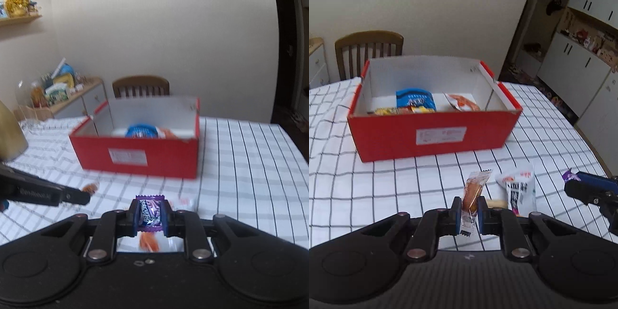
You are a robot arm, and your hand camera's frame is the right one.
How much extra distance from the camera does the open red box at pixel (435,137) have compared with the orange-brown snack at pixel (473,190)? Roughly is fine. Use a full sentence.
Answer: The distance from the camera to the open red box at pixel (435,137) exceeds that to the orange-brown snack at pixel (473,190) by 13 cm.
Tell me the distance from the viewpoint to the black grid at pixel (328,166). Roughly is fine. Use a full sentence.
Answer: From where the picture was taken, the black grid at pixel (328,166) is about 25 cm away.
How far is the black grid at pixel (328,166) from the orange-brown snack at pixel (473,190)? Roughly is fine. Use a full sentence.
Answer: The distance of the black grid at pixel (328,166) from the orange-brown snack at pixel (473,190) is about 27 cm.
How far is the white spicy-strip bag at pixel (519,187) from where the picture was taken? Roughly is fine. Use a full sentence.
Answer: The white spicy-strip bag at pixel (519,187) appears at a camera distance of 27 cm.
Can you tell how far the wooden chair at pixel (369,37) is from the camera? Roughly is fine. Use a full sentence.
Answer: Along the camera's viewing axis, the wooden chair at pixel (369,37) is 75 cm out.
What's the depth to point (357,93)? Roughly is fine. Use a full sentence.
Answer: In camera coordinates, point (357,93) has a depth of 24 cm.
